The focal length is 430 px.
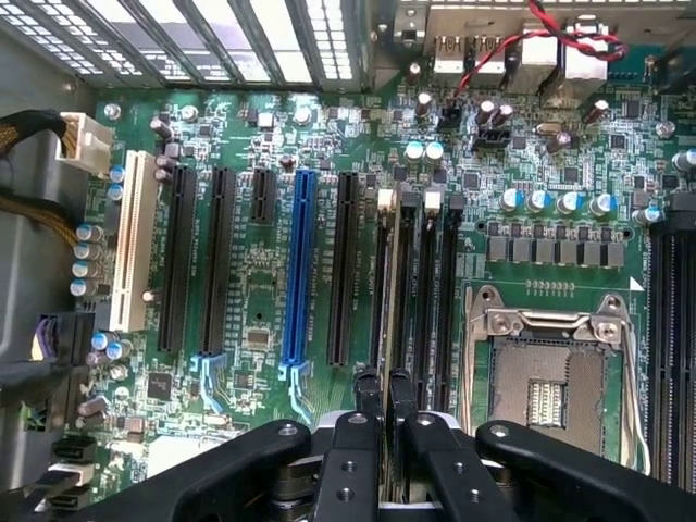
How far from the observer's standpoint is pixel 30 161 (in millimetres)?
193

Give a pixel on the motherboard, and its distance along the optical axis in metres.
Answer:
(250,294), 0.208 metres

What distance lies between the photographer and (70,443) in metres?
0.205

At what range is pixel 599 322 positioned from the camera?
18.8cm

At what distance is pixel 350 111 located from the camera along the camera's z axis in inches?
8.28

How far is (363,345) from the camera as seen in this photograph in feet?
0.660

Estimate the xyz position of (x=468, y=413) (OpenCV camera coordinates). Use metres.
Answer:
(0.054, 0.066, 0.190)

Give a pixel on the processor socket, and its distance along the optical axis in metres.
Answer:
[544,381], 0.191 metres

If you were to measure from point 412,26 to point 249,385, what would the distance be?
0.583ft

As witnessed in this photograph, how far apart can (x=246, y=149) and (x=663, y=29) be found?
19.1 centimetres

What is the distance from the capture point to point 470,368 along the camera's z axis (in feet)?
0.639

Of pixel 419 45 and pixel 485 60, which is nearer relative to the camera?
pixel 485 60

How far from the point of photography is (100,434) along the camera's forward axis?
21.0cm

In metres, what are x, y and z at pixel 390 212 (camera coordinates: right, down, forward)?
(0.020, -0.024, 0.194)

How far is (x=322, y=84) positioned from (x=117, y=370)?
6.75 inches

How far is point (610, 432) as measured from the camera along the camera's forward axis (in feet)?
0.617

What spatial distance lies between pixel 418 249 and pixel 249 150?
97mm

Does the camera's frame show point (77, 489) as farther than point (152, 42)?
Yes

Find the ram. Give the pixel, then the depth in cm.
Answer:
(384,283), 19.9 cm
